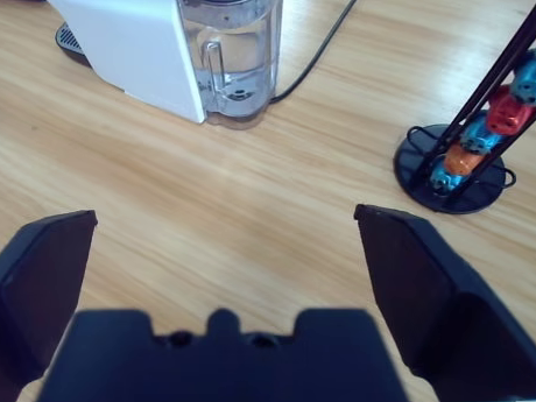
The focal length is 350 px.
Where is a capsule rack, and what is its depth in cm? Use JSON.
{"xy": [416, 182], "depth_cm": 37.1}
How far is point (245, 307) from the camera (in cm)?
35.2
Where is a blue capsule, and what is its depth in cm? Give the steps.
Location: (478, 139)
Edge pixels: (469, 124), (491, 148)
Span in pixels = sqrt((491 - 469)^2 + (148 - 124)^2) = 33 px
Actual span ≈ 2.6 cm
Depth = focal length * actual span / span in pixels = 350 * 2.6 / 33 = 27.6 cm
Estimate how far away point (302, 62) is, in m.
0.459
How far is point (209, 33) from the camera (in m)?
0.307
